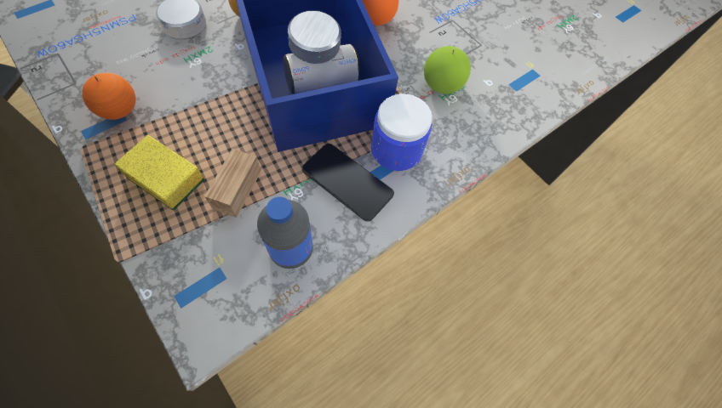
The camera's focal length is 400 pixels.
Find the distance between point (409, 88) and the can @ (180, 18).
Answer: 44.9 cm
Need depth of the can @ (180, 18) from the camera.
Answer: 74.4 cm
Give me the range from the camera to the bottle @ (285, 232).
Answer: 48.7 cm
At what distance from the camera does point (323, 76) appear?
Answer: 66.2 cm
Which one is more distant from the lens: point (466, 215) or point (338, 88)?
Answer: Point (466, 215)
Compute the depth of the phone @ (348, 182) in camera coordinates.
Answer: 64.0 cm
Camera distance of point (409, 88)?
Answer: 74.7 cm
